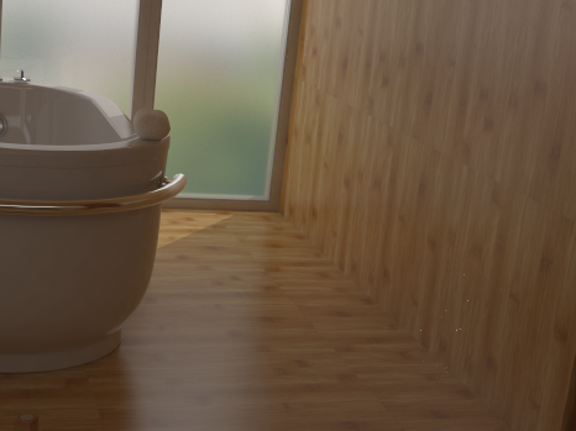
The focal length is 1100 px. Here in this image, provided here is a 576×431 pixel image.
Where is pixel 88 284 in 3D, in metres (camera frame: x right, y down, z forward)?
(-0.55, 0.19, 3.02)

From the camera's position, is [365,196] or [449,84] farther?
[365,196]

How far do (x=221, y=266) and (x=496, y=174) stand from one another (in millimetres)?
1419

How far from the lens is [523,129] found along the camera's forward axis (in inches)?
124

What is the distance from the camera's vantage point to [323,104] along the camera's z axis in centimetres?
475

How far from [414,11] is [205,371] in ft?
4.91

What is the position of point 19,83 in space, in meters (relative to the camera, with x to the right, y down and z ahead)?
(-1.09, -0.54, 4.45)

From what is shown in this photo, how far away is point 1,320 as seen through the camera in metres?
2.96

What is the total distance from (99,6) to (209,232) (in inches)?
43.6

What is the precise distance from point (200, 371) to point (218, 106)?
81.4 inches

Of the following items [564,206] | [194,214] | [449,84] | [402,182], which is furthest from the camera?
[194,214]

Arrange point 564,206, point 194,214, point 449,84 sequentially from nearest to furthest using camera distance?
point 564,206
point 449,84
point 194,214

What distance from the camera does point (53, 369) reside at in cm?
319

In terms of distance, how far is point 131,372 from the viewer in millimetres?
3239

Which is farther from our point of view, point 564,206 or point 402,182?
point 402,182

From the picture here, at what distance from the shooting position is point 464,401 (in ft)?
10.9

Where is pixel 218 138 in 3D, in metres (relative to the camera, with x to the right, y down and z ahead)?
(-0.33, -0.36, 5.17)

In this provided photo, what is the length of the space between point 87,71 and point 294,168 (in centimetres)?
104

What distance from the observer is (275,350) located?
3543 mm

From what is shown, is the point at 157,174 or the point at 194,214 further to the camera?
the point at 194,214

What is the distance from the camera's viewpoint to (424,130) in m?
3.78

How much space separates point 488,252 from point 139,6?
2252 mm

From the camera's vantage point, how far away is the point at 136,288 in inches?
126
